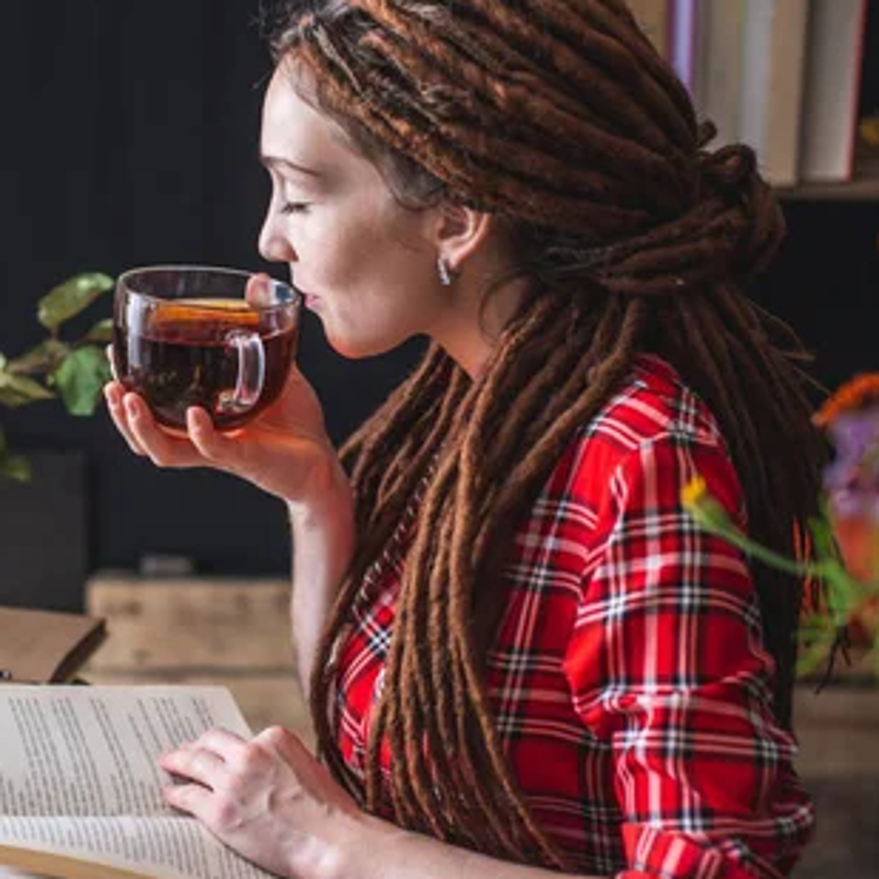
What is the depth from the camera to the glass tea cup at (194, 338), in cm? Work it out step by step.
Opposite edges: (110, 351), (296, 350)
Actual size across the view ≈ 14.0 cm
Apparent size = √((296 − 110)² + (351 − 350)²) = 186 px
Focal length ≈ 1790 px
Distance = focal length × actual size / apparent size = 1790 × 14.0 / 186 = 134.7 cm
